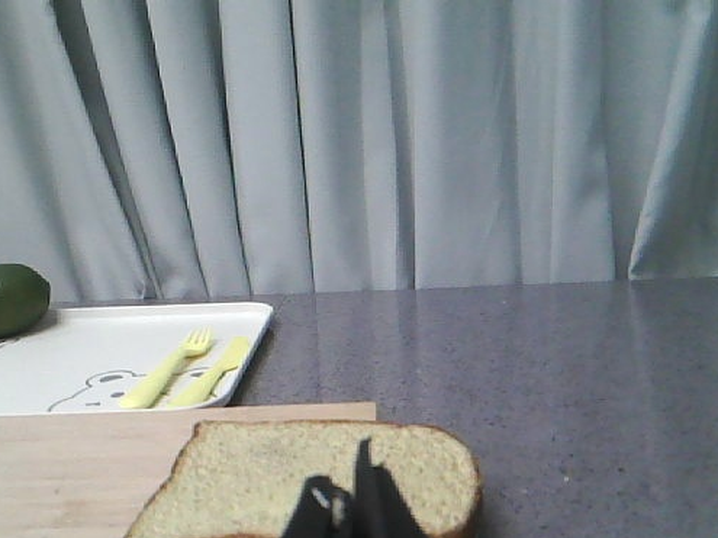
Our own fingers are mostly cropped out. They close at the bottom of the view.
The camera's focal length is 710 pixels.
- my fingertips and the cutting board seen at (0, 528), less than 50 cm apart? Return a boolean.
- true
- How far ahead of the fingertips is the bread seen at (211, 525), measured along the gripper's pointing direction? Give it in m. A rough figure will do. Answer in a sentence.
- The axial distance from the jaws to the bread seen at (211, 525) is 0.14 m.
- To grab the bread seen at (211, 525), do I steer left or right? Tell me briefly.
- The bread seen at (211, 525) lies to the gripper's left.
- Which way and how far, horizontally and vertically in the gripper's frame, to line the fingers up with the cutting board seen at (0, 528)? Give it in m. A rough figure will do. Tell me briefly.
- Move 0.16 m left and 0.13 m down.
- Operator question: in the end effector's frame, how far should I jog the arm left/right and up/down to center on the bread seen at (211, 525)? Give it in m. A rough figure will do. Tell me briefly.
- Go 0.05 m left and 0.10 m down.
